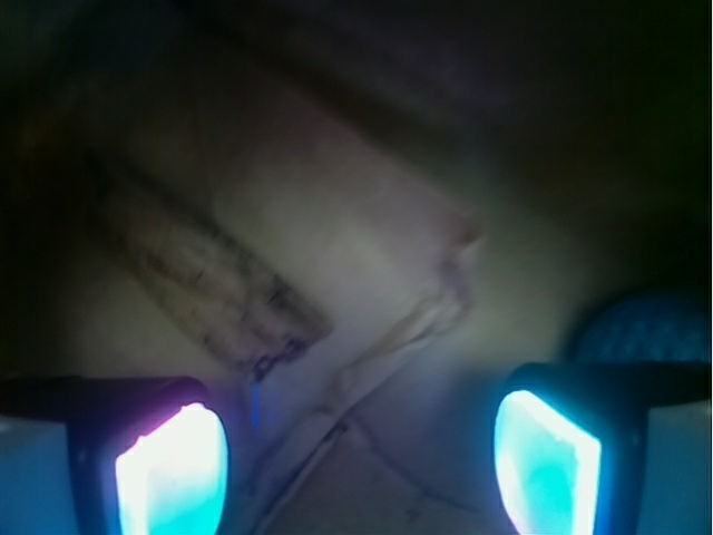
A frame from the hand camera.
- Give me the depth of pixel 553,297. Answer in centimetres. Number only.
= 8.7
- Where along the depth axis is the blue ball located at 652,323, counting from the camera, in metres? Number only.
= 0.081
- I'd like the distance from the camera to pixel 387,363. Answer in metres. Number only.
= 0.087
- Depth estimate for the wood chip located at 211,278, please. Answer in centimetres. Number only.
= 8.9
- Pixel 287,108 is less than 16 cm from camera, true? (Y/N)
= Y
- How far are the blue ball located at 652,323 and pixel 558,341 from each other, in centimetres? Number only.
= 2.2
